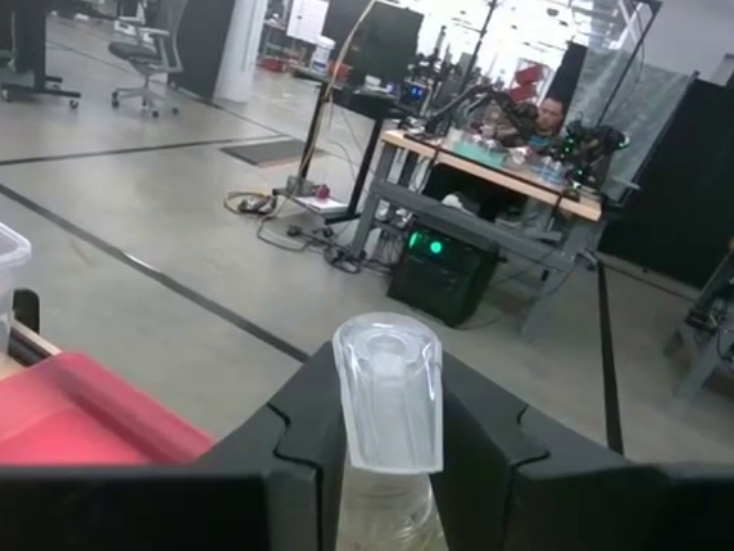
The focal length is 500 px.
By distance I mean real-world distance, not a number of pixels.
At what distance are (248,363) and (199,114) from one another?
4160 mm

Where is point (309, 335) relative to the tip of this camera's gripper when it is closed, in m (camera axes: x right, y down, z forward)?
(-0.290, 0.279, 2.342)

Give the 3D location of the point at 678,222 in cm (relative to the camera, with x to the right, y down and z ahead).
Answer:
(269.2, -45.9, 447.7)

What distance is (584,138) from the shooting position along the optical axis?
3.07 meters

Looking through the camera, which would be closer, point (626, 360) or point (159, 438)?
point (159, 438)

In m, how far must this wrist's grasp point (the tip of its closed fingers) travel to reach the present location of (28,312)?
0.66

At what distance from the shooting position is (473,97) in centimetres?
330.4

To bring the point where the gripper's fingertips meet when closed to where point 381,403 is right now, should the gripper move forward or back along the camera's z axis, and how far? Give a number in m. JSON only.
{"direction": "back", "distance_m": 0.023}

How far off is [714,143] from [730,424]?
248.1 cm

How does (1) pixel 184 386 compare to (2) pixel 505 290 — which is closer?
(1) pixel 184 386

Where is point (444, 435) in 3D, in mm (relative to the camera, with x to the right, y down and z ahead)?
(13, 27, 85)

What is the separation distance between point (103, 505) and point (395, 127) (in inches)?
132.00

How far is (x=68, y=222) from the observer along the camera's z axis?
8.877 ft

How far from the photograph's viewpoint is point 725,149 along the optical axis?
4200mm

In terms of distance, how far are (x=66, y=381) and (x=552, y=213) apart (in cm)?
269.8

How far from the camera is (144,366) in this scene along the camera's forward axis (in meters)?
1.91

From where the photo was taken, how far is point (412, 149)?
9.704 ft

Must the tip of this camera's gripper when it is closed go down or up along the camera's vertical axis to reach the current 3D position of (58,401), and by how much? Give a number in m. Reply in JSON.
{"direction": "down", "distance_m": 0.114}

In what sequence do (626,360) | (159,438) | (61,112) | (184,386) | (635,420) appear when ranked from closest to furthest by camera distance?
(159,438) < (184,386) < (635,420) < (626,360) < (61,112)

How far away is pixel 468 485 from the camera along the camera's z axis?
0.07m

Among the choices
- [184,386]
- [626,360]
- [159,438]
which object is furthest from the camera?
[626,360]

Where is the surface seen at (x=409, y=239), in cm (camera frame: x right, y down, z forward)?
(24.8, -21.7, 303.0)

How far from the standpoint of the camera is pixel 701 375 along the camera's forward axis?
9.623ft

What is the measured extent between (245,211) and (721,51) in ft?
12.85

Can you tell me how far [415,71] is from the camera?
334.0cm

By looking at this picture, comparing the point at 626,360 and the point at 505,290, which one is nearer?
the point at 626,360

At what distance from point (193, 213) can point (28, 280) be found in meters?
1.28
